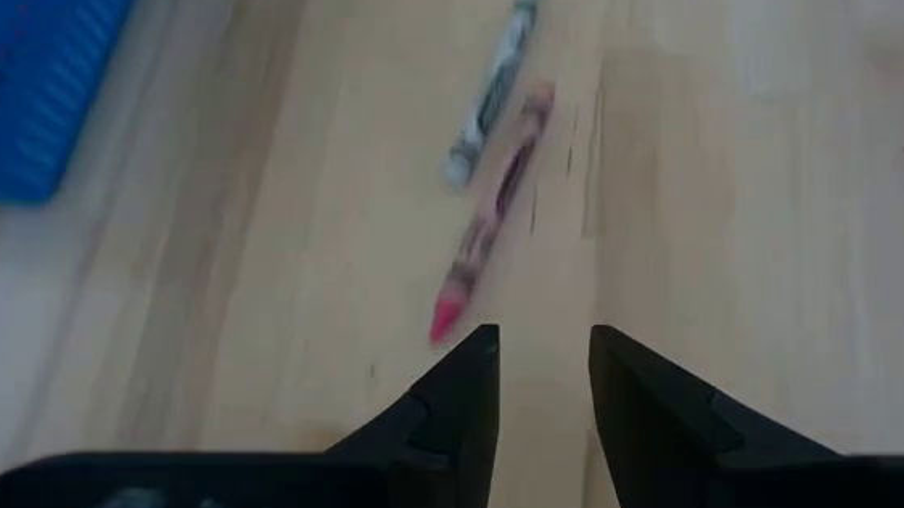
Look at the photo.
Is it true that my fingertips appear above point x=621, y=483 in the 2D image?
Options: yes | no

yes

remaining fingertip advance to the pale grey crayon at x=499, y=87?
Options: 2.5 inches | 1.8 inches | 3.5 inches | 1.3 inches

3.5 inches

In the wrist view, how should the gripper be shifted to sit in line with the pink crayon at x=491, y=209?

0.6 inches to the left; 0.5 inches up

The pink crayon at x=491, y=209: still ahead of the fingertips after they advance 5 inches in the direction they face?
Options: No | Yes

No

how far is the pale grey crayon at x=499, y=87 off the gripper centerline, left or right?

0.5 inches to the left

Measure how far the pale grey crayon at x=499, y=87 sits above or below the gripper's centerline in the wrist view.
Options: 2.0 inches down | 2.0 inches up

2.0 inches up

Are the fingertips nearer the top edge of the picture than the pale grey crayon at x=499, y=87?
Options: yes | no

no

